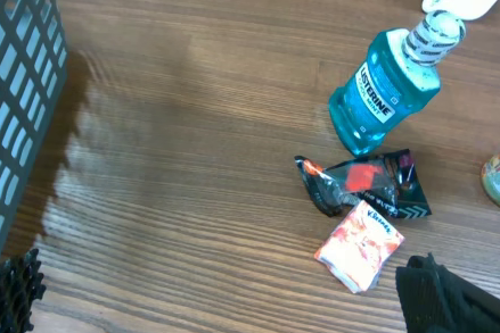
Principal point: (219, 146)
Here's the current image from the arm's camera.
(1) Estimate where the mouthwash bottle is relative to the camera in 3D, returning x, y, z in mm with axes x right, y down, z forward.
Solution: (150, -54, 315)
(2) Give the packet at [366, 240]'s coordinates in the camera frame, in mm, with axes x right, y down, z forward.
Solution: (139, 88, 347)
